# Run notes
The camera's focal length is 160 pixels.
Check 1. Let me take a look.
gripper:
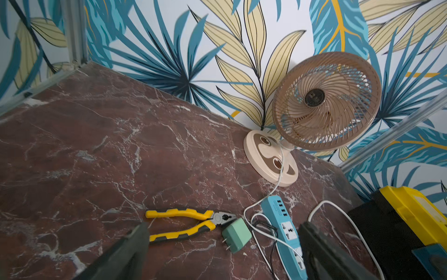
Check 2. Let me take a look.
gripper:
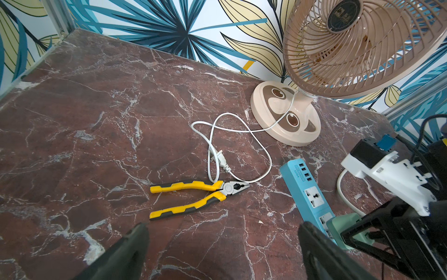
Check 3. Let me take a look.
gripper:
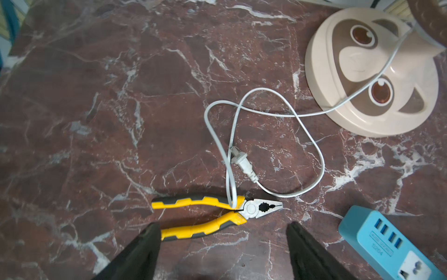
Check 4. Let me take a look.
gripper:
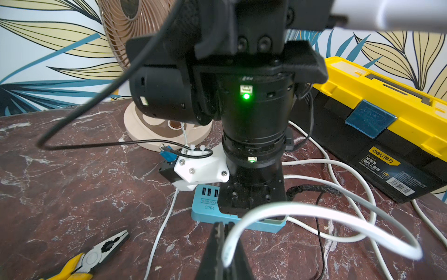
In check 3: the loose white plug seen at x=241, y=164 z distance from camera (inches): 8
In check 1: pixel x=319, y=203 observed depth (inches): 20
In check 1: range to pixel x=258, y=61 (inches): 20
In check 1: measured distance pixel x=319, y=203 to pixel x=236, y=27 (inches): 23
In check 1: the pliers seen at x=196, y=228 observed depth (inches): 11
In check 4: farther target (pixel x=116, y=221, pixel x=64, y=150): pixel x=64, y=150
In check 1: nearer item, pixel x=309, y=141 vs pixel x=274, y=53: pixel x=309, y=141
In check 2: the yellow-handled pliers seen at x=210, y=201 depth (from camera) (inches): 10
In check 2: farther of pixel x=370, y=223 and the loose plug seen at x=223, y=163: loose plug seen at x=223, y=163
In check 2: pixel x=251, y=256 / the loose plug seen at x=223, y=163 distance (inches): 6
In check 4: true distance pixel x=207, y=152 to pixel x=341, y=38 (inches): 26
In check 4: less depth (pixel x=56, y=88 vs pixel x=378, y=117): pixel x=378, y=117
